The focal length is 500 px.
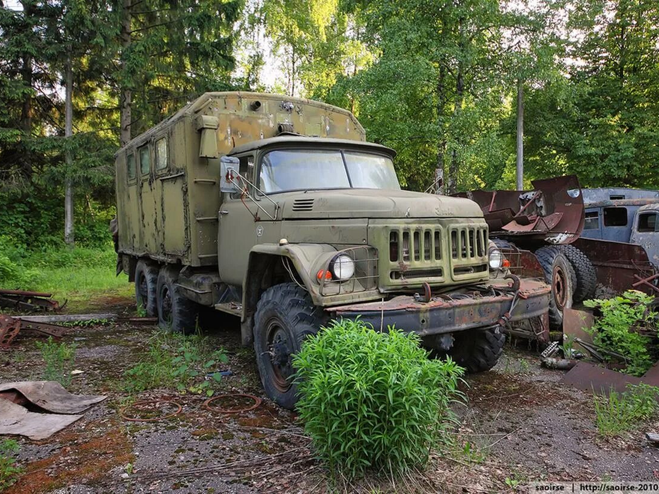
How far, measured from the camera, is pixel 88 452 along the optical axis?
11.9 feet

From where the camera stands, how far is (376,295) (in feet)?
13.6

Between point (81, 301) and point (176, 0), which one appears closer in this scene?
point (81, 301)

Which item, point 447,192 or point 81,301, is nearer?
point 81,301

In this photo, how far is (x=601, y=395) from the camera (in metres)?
4.69

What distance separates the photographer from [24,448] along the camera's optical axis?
12.2ft

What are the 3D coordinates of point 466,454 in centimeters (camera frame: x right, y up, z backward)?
(93, -141, -336)

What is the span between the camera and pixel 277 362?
4.53 metres

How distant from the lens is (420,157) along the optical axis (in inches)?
717

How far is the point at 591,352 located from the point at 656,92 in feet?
52.8

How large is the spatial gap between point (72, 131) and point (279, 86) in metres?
12.9

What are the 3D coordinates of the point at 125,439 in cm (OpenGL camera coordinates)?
(-156, -147, -388)

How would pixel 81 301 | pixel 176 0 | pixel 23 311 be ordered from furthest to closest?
pixel 176 0 > pixel 81 301 > pixel 23 311

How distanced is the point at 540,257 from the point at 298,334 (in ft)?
18.2

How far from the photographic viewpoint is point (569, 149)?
17.5m

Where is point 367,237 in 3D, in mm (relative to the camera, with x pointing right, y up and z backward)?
(330, 82, -4237)

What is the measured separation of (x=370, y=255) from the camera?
4.23m

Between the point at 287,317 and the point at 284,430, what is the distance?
35.9 inches

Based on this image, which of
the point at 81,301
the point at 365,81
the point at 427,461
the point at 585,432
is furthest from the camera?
the point at 365,81

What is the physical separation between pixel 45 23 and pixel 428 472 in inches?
729

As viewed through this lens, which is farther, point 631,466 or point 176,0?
point 176,0

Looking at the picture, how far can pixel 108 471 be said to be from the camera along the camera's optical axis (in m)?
3.36

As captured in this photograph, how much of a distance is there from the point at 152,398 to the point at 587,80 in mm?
18894
